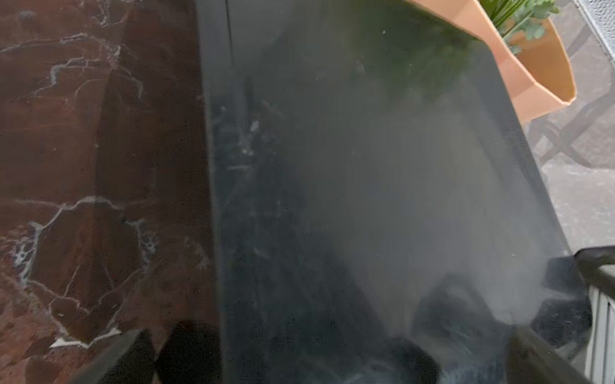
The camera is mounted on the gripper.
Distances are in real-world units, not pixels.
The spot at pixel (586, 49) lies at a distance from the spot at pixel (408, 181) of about 596mm.
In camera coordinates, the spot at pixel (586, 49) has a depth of 518mm.
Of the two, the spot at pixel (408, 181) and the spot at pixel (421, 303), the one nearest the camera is the spot at pixel (421, 303).
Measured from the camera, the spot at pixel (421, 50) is 171mm away.
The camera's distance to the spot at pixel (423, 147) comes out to 145mm.
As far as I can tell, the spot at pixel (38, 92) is 234mm from the camera.
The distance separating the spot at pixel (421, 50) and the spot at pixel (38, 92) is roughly 239mm.
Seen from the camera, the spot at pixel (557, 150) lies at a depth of 609mm.
